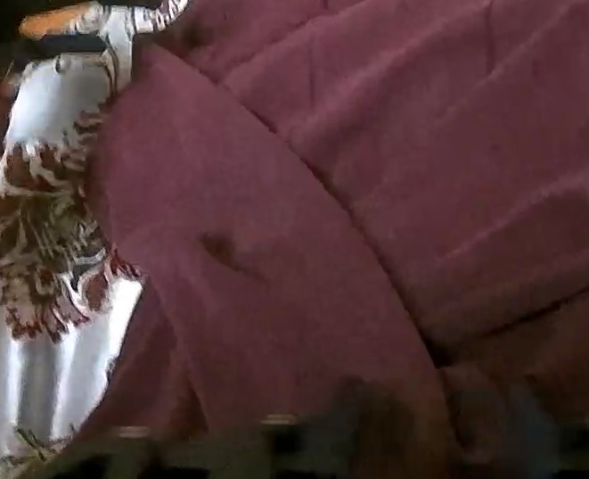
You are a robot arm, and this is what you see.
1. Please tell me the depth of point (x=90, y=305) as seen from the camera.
0.398 m
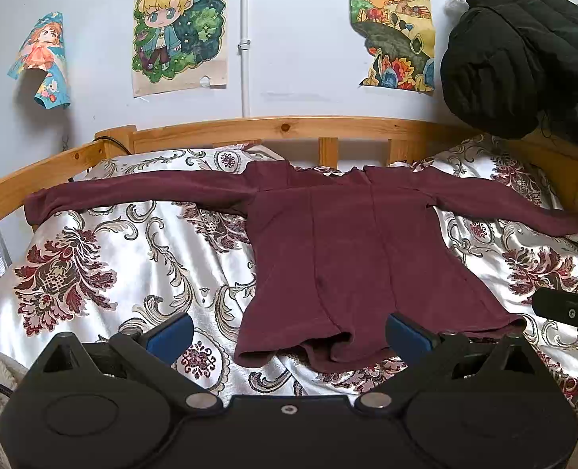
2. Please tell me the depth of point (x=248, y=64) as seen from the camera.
0.671 m
